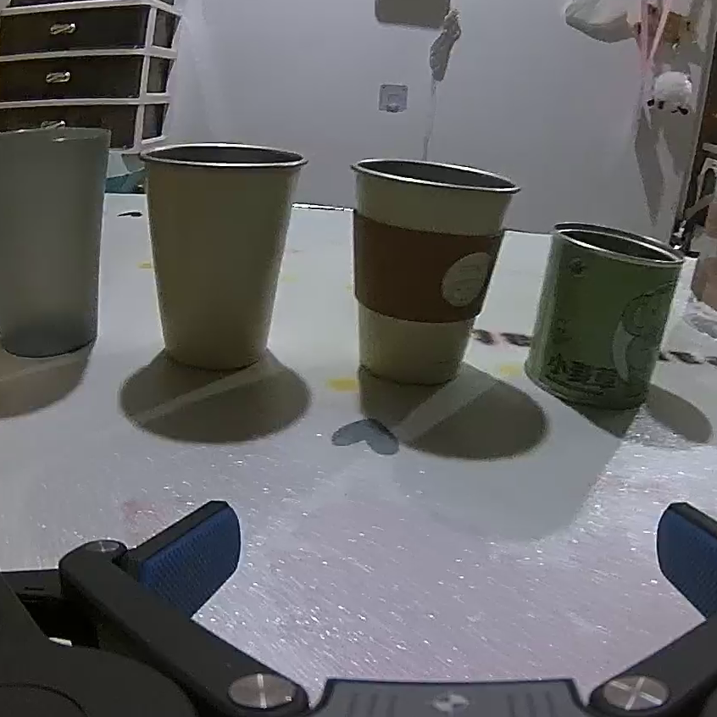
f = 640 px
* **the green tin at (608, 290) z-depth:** 0.302 meters
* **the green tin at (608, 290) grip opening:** 0.067 meters
